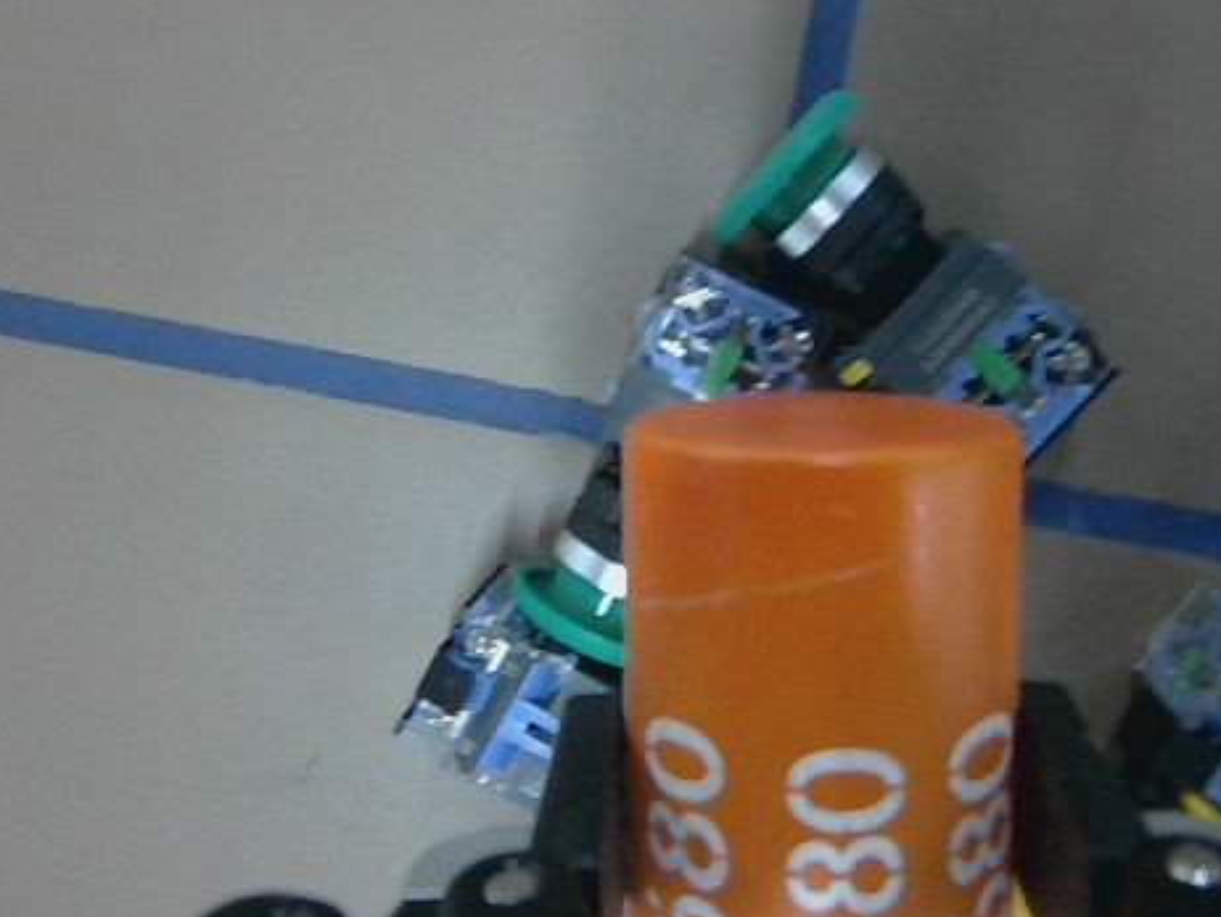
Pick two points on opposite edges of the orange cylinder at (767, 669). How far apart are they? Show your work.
True span ≈ 4.4 cm
Opposite edges: (627, 669), (1016, 669)
Apparent span = 1016 - 627 = 389 px
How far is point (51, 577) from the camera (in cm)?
27.4
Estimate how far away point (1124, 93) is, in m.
0.26
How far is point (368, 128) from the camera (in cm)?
26.5
